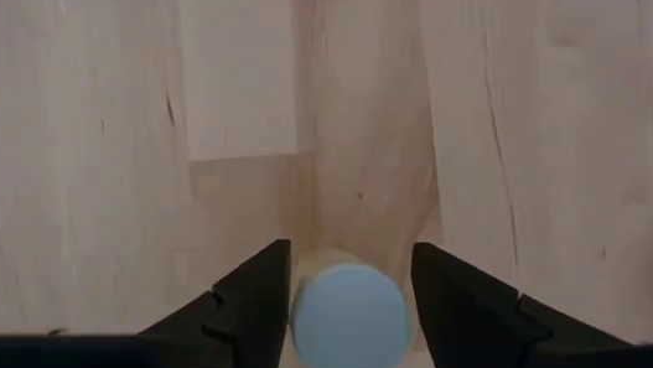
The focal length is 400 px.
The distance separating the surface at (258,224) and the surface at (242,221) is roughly 0.6 centimetres.
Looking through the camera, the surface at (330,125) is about 15.0 centimetres away.
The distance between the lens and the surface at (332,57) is 15.2 centimetres.
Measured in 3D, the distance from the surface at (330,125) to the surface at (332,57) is 2.6 centimetres.
